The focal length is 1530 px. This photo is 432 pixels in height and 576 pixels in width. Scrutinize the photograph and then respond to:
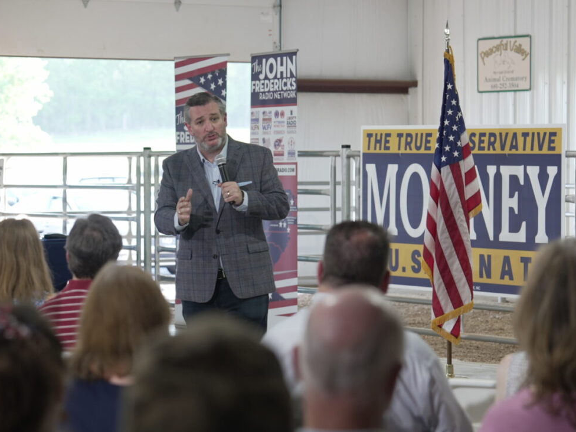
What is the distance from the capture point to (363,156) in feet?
38.1

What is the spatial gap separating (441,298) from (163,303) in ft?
18.3

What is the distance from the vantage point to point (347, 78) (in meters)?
22.7

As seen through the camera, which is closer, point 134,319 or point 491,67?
point 134,319

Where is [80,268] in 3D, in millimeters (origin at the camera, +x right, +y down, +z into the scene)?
(-732, 186, 5401)

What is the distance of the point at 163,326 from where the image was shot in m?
3.51

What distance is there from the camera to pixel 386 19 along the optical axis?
2315cm

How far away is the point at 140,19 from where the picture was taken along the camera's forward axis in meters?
20.5

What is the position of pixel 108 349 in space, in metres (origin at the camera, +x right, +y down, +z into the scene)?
(-0.41, 0.30, 3.47)

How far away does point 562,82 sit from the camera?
1811cm

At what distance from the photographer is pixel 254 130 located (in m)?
12.5

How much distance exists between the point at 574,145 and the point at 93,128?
33.1 feet

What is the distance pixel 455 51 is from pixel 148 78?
224 inches

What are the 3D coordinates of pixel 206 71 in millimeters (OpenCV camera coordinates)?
(-683, -1211, 12785)

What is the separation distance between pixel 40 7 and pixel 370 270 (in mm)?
16084

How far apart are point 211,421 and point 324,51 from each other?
69.5 feet

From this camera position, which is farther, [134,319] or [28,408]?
[134,319]

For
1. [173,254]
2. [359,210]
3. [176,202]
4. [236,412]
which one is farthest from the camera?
[173,254]

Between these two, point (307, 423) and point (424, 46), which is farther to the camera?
point (424, 46)

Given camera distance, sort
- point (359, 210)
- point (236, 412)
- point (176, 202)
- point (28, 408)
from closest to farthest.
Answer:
point (236, 412) → point (28, 408) → point (176, 202) → point (359, 210)

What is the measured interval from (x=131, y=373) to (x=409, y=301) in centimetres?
874

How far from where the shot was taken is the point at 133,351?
343 centimetres

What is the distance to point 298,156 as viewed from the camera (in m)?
12.9
